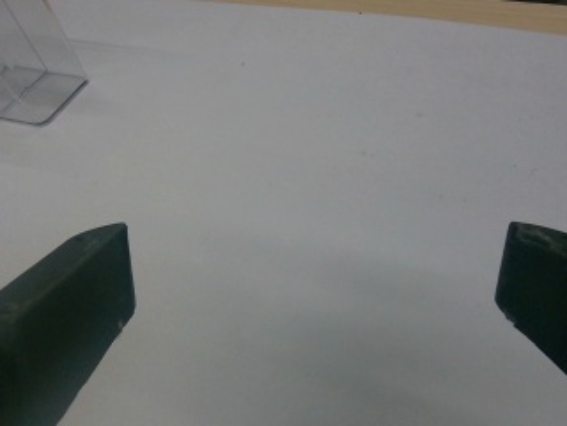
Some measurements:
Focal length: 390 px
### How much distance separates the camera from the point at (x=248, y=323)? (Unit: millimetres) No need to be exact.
About 177 mm.

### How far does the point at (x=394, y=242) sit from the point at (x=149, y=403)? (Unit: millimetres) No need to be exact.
Around 135 mm, point to point.

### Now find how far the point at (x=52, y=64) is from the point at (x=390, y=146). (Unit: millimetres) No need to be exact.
252 mm or so.

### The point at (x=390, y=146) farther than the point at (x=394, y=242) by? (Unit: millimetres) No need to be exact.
Close to 40 mm.

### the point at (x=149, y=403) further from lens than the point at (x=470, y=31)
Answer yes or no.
No.

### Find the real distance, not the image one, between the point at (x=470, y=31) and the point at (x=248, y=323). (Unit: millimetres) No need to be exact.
It comes to 285 mm.

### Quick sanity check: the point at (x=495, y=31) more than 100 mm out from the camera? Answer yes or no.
Yes.

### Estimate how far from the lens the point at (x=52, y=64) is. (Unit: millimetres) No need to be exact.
Its depth is about 283 mm.

